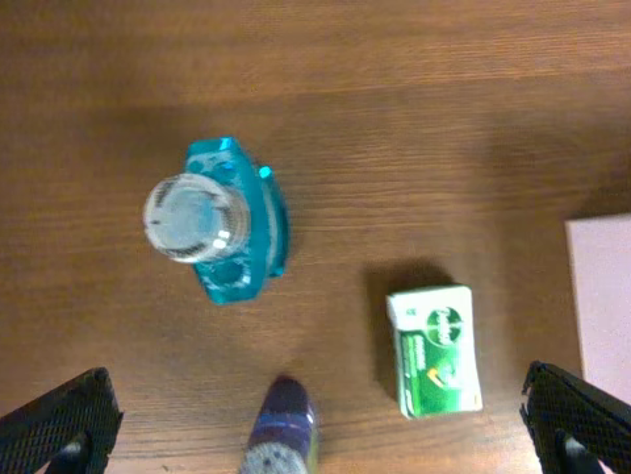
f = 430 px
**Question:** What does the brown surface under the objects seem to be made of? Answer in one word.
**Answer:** Wood

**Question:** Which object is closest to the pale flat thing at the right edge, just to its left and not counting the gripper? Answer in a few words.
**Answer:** The green and white pack

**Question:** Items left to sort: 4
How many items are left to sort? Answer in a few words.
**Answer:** 4 items

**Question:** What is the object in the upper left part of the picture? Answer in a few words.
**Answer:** A teal bottle with a clear cap

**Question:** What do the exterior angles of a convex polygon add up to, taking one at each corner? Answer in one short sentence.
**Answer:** They add up to 360 degrees.

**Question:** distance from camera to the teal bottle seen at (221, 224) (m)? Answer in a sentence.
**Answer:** Relative to the camera, the teal bottle seen at (221, 224) sits at a depth of 0.147 metres.

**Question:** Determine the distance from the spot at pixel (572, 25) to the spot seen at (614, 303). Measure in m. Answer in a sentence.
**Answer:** A string stretched from the spot at pixel (572, 25) to the spot seen at (614, 303) would measure 0.209 metres.

